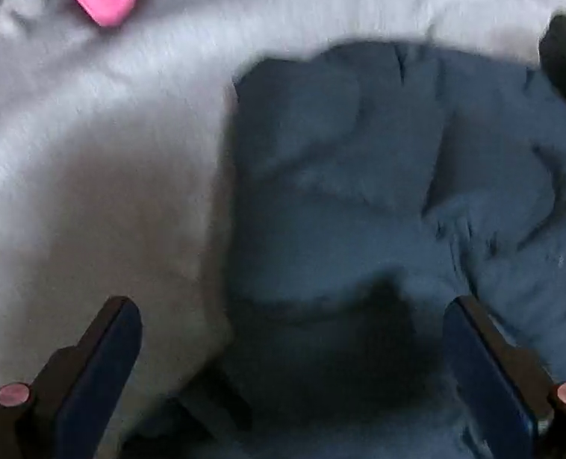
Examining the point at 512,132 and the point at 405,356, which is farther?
the point at 512,132

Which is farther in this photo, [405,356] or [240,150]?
[240,150]

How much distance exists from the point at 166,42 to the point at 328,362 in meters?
0.21

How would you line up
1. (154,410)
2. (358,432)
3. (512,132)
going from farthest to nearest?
(512,132) → (154,410) → (358,432)

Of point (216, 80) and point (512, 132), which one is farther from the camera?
point (216, 80)

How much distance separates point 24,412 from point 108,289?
4.97 inches

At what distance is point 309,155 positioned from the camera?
0.18 meters

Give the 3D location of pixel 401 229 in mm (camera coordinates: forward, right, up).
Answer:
(158, 42, 0)

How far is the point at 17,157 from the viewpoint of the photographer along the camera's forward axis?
217mm

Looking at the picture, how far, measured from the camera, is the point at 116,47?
252 mm

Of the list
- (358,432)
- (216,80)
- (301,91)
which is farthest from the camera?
(216,80)

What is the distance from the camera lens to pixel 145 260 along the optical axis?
199mm

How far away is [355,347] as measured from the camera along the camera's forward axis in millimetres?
144

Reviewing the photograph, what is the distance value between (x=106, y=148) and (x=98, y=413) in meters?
0.17

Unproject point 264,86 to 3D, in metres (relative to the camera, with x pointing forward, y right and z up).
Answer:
(0.205, -0.009, 0.066)

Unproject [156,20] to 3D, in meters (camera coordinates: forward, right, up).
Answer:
(0.267, -0.083, 0.133)

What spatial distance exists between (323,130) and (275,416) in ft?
0.37

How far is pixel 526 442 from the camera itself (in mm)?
67

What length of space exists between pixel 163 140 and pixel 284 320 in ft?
0.42

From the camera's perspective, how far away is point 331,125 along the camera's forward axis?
7.38 inches

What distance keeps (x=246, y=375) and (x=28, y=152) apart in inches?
6.66

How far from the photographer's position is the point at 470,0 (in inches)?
13.60

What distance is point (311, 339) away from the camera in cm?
14.6
